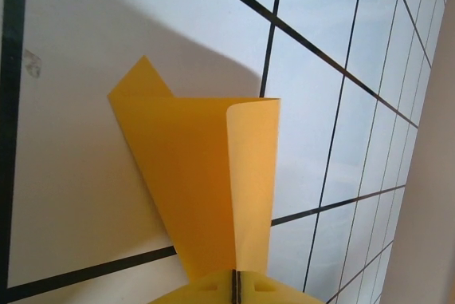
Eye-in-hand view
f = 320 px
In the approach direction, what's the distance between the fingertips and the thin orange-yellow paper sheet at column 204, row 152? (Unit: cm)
1.4
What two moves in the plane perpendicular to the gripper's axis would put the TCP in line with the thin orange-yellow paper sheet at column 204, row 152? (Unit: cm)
0.9 left, 3.8 up
